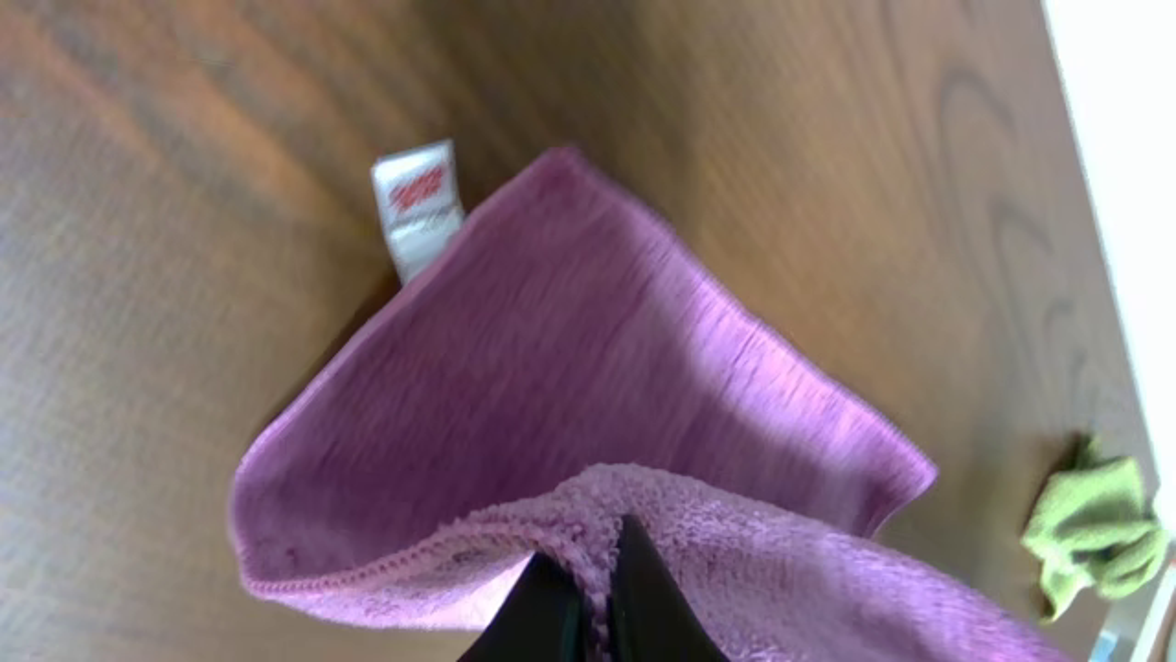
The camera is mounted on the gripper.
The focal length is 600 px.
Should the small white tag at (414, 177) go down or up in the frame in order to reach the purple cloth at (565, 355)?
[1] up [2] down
2
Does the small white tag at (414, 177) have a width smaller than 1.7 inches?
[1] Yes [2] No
1
